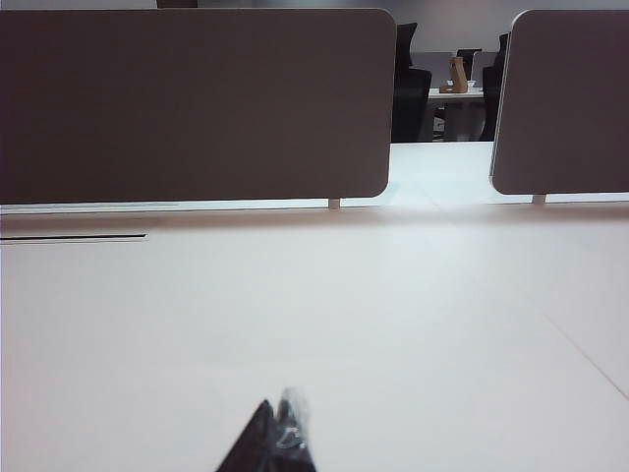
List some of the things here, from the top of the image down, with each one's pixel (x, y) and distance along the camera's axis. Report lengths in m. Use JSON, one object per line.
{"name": "black office chair", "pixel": [467, 55], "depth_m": 4.757}
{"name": "dark brown desk divider", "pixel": [192, 104], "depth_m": 0.764}
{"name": "dark brown desk divider", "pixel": [563, 121], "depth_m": 0.813}
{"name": "white desk", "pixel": [435, 325], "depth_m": 0.471}

